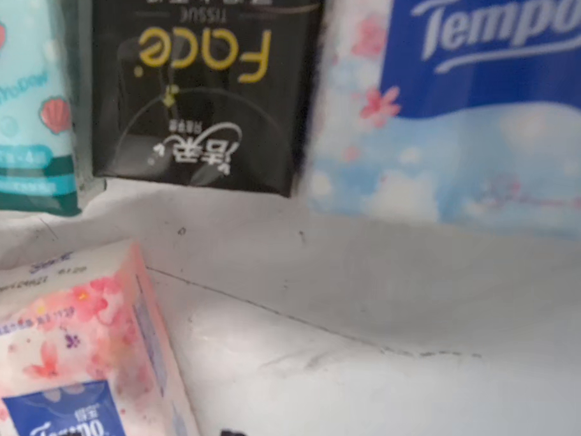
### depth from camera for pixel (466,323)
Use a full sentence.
Pixel (466,323) lies at roughly 13.1 centimeters from the camera.

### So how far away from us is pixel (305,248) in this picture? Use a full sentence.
Pixel (305,248) appears at a camera distance of 12.2 centimeters.

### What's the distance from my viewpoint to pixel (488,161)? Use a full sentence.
The range from the camera to pixel (488,161) is 9.0 centimeters.

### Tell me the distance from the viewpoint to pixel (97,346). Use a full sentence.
The distance between the camera and pixel (97,346) comes out to 9.8 centimeters.

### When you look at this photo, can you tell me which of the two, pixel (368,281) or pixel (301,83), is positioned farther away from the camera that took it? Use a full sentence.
Comparing how far pixel (368,281) and pixel (301,83) are from the camera, the farther is pixel (368,281).

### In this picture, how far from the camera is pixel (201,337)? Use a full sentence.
The z-distance from the camera to pixel (201,337) is 12.8 centimeters.

